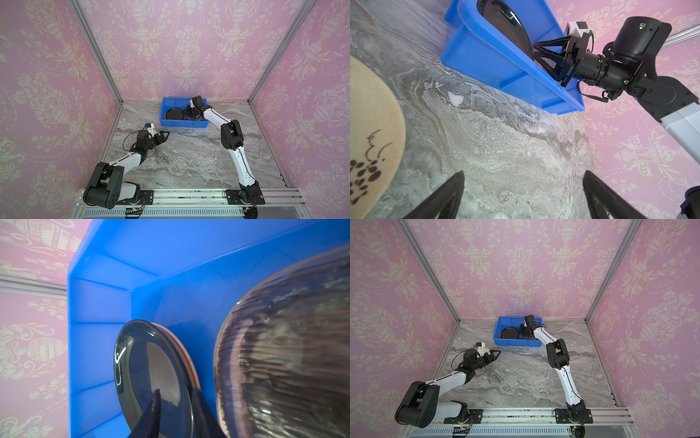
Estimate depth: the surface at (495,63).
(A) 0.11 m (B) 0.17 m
B
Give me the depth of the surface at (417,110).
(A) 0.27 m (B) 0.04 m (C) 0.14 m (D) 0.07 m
C
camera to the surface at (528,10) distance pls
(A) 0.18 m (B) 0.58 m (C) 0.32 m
C
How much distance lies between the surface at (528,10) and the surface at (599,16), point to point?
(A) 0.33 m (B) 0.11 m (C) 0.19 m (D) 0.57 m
A
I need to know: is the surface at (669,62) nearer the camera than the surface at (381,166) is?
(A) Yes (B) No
B
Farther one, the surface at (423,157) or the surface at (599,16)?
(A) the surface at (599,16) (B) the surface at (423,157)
A
